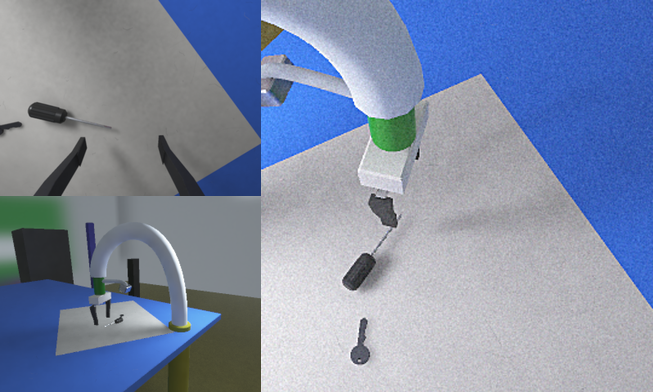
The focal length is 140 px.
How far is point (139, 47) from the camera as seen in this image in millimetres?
166

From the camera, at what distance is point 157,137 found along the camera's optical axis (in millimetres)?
215

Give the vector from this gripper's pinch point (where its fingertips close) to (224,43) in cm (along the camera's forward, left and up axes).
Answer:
(0.2, -11.9, 11.4)

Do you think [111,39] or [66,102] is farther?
[66,102]

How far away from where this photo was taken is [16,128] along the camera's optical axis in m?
0.20

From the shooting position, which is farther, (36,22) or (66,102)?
(66,102)

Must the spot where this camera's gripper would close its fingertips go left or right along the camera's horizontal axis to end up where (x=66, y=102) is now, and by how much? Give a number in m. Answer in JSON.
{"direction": "left", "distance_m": 0.076}

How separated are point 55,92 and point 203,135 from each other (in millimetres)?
220

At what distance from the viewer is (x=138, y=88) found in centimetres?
18.5

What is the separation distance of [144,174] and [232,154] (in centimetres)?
14.7

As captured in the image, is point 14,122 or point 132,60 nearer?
point 132,60

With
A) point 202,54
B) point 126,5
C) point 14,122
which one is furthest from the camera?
point 14,122

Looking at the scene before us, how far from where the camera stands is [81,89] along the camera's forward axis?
0.18 meters

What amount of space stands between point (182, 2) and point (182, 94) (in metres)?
0.10

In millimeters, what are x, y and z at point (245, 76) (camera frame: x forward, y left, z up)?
(184, -148, 27)

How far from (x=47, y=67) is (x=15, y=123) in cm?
9.6

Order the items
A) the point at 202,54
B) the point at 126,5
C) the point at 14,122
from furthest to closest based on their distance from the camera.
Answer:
the point at 14,122 → the point at 202,54 → the point at 126,5

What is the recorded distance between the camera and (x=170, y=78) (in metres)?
0.18

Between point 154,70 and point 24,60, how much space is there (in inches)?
6.12

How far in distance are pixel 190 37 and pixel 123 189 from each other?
264 mm

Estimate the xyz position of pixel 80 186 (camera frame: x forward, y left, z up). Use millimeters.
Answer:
(251, 88, -155)

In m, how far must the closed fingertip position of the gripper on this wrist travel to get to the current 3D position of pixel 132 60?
0.10

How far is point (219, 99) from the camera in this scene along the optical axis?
0.19 metres

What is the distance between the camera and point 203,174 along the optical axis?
0.815ft

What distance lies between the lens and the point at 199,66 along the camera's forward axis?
176 mm

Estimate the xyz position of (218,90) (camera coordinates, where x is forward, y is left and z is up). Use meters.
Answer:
(0.189, -0.116, 0.009)
